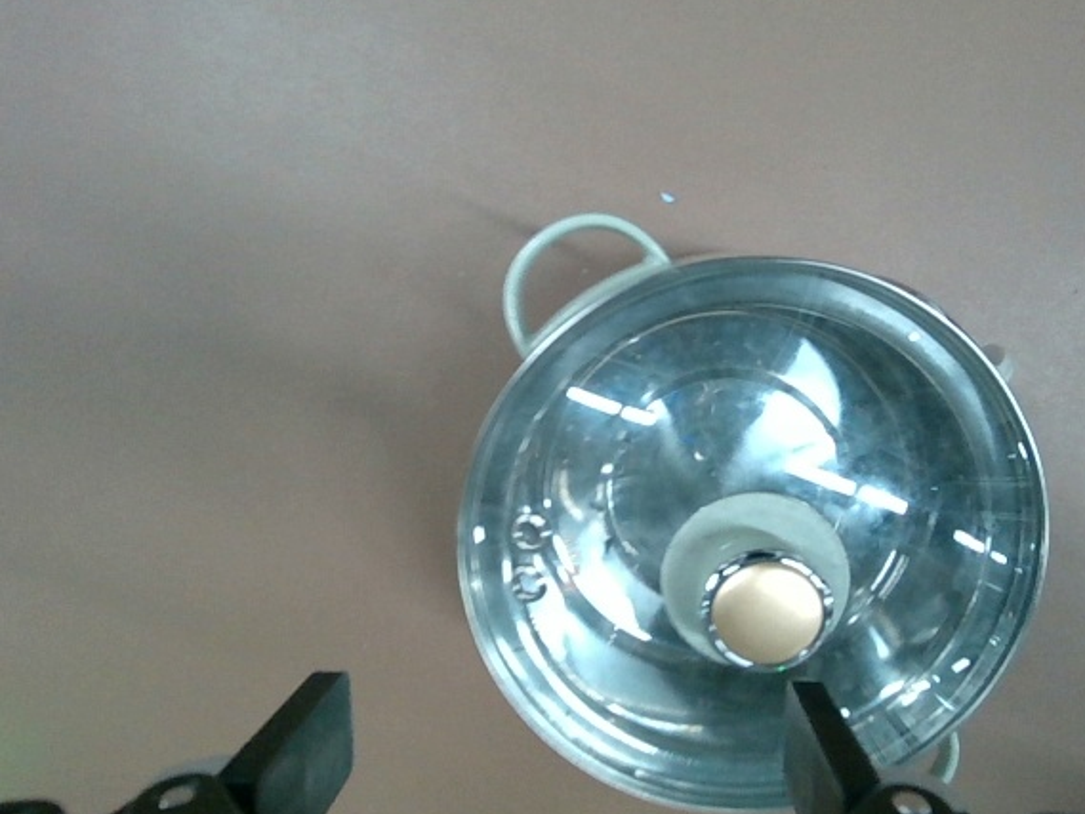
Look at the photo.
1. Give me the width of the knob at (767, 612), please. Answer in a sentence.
From the image, the width of the knob at (767, 612) is estimated at 3.8 centimetres.
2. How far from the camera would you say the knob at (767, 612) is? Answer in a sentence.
The z-distance from the camera to the knob at (767, 612) is 24.5 centimetres.
